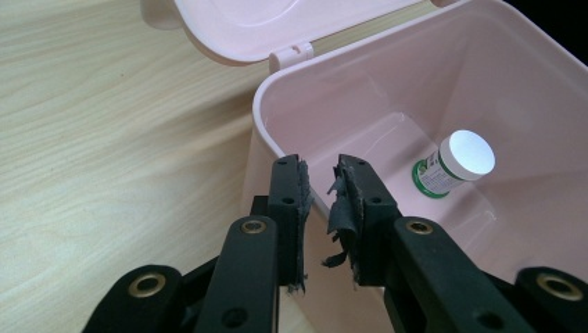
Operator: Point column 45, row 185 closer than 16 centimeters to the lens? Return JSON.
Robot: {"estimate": false}
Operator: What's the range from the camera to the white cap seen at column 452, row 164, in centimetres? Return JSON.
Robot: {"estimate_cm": 23.1}
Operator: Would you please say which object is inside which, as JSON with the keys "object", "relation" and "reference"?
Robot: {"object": "small bottle", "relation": "in", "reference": "pink bin"}
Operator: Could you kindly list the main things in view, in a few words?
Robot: Black gripper, pink lidded container, small white-and-green bottle, light wooden surface.
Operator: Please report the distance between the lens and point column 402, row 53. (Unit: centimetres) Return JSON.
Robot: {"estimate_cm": 20.1}
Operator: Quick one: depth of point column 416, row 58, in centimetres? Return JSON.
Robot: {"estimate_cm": 22.6}
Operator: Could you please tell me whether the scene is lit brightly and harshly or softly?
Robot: The scene is lit softly, with gentle shadows and no harsh glare.
